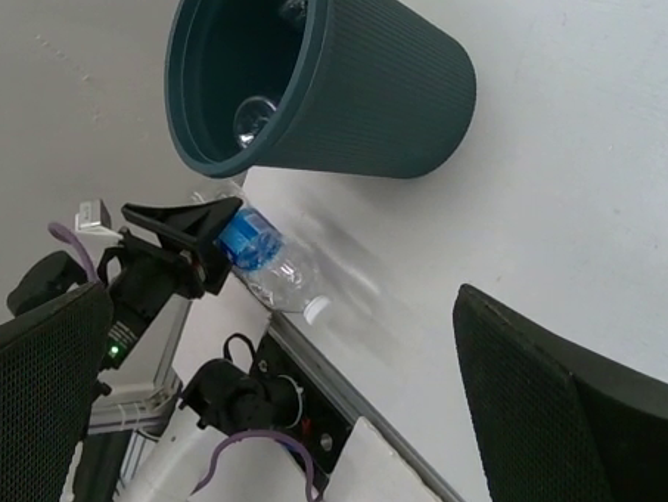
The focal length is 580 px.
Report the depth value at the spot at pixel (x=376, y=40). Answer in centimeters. about 45.9 cm
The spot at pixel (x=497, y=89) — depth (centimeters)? about 57.0 cm
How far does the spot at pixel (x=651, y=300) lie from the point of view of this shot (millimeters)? about 459 mm
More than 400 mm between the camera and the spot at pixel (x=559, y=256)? yes
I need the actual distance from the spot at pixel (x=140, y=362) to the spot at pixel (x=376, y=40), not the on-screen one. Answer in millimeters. about 762 mm
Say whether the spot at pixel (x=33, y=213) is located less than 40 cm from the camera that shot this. no
